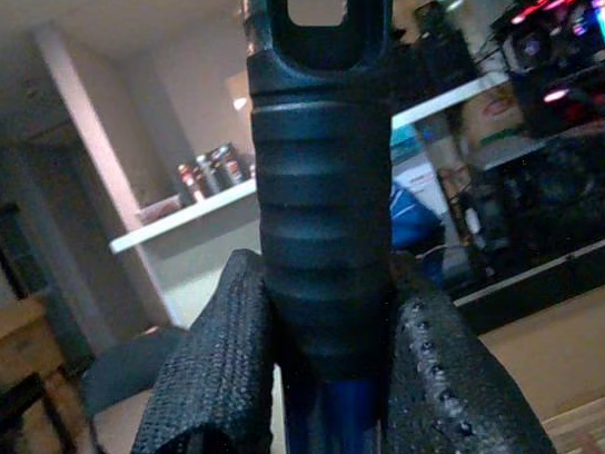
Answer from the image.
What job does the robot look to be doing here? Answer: It seems to be holding or moving a long-handled tool by its grip.
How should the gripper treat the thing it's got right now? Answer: Keep a firm grip on the ribbed part
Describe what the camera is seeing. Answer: A black ribbed handle with a loop at its end is held between two dark textured gripper fingers, with a tilted room, a white ledge with cans or bottles, and glowing computer lights behind it.
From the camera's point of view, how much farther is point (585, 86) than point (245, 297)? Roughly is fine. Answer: 88 centimeters
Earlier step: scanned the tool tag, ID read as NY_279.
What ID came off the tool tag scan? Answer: The tool tag ID was NY_279.
